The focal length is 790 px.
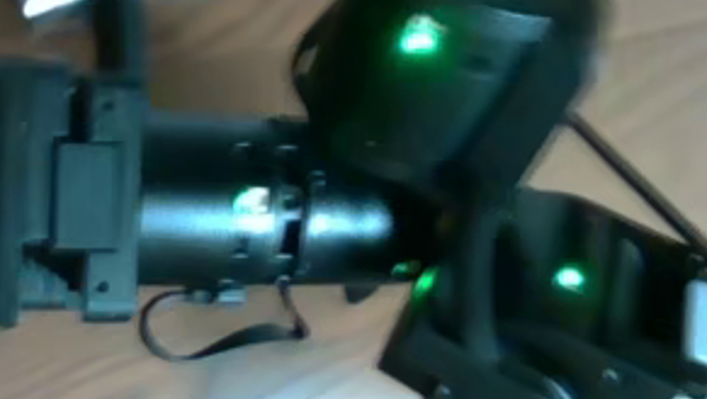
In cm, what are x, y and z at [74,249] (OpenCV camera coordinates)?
(-7.0, 1.2, 18.8)

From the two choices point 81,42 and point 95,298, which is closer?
point 95,298

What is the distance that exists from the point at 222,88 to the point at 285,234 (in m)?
0.326

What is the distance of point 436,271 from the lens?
23.6 centimetres

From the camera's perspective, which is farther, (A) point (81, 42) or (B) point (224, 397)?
(B) point (224, 397)

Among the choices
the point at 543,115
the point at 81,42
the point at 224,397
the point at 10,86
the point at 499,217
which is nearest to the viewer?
the point at 10,86

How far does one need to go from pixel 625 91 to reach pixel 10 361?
0.716 metres

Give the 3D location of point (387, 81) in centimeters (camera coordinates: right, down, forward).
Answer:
(0.7, -2.9, 20.1)

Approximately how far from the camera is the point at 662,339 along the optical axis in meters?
0.242

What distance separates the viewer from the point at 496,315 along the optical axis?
232 mm

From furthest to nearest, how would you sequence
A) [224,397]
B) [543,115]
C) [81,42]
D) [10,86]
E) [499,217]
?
[224,397], [81,42], [499,217], [543,115], [10,86]

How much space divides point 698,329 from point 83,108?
0.182m

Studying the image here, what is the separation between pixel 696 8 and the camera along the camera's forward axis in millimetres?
843

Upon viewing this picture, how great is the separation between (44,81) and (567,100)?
0.415 ft

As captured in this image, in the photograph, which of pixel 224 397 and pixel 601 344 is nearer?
pixel 601 344

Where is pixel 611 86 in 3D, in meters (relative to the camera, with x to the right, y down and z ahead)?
(0.264, -0.119, 0.891)

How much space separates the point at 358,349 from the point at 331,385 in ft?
0.166

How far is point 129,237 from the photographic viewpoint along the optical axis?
19.4cm

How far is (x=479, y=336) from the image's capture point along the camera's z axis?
226 millimetres

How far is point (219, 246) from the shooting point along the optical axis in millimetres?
221

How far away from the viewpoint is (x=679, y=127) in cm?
87.3

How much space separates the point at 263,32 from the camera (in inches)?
23.30

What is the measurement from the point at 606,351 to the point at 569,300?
17 millimetres
